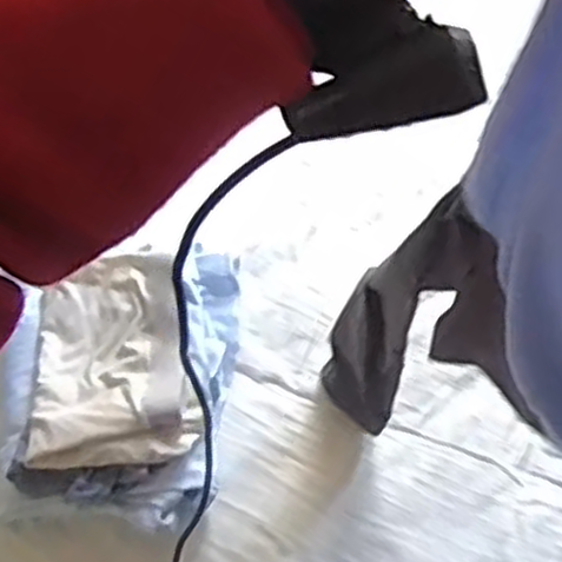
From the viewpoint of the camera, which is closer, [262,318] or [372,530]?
[372,530]

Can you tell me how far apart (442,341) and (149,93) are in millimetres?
438

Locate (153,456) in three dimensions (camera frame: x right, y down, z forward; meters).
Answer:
(-0.113, 0.160, 0.828)

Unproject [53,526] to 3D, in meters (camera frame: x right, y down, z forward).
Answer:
(-0.220, 0.242, 0.911)

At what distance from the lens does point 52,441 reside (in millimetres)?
843

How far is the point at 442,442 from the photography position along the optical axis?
87.7 centimetres

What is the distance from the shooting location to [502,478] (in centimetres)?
85.5

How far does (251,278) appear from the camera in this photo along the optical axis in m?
0.97

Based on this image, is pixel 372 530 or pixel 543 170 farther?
pixel 372 530

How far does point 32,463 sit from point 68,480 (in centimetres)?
3.9

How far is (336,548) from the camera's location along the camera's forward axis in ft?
2.77

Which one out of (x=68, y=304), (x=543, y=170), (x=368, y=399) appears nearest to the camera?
(x=543, y=170)

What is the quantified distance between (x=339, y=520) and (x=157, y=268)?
312 mm

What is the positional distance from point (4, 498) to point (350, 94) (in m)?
0.69

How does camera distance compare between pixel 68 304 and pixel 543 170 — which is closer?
pixel 543 170

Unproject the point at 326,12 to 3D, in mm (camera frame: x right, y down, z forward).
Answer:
(16, -87, 287)

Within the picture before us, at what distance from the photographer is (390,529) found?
0.85 metres

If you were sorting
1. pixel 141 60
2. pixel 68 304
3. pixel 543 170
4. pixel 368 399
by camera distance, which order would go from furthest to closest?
pixel 68 304
pixel 368 399
pixel 543 170
pixel 141 60

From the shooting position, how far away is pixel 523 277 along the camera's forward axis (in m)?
0.52

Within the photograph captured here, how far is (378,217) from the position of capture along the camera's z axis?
3.209 ft

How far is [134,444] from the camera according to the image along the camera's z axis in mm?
832

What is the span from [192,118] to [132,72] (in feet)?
0.08

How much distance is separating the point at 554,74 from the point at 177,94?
0.18 metres
